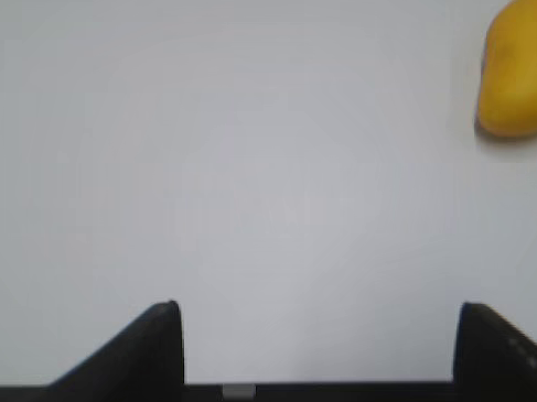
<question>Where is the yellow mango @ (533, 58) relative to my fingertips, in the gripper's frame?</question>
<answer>Right 13.6 cm / up 3.2 cm / forward 24.2 cm</answer>
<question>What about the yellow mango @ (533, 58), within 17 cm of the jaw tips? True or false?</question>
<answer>False</answer>
